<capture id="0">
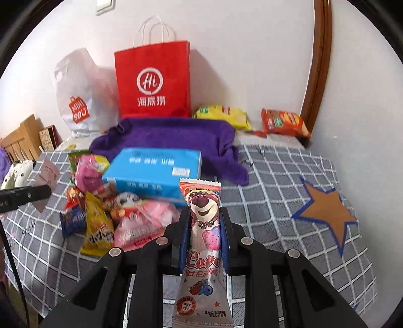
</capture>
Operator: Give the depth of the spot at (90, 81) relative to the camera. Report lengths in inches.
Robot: 12.6 inches.
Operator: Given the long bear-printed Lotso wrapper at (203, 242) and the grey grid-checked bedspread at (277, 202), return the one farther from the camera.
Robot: The grey grid-checked bedspread.
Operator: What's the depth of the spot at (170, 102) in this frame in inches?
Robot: 16.5 inches.
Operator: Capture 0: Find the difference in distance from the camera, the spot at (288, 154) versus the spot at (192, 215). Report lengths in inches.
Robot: 10.6 inches.
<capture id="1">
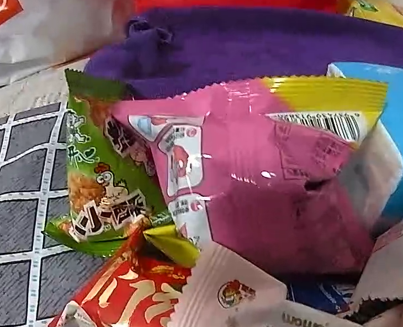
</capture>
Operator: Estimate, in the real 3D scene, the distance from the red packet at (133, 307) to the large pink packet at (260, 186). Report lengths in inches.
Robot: 2.1 inches.
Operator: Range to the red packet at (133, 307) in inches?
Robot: 3.8 inches.
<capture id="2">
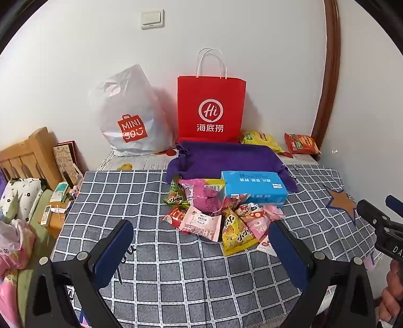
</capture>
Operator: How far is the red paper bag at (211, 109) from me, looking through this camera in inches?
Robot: 21.0 inches.
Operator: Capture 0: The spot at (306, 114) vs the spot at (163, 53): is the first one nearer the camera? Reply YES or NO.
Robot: NO.
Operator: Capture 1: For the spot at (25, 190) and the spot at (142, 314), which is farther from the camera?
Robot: The spot at (25, 190).
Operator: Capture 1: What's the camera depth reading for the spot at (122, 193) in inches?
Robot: 5.0 inches.
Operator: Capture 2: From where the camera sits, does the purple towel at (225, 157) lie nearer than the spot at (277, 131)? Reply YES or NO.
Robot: YES.
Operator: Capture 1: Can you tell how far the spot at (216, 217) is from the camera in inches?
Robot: 4.0 inches.
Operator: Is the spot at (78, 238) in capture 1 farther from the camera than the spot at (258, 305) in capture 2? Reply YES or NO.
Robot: NO.
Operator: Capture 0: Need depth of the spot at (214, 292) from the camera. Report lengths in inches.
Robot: 2.6 inches.
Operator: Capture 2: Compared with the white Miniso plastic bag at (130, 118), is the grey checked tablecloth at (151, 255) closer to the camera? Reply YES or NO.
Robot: YES.
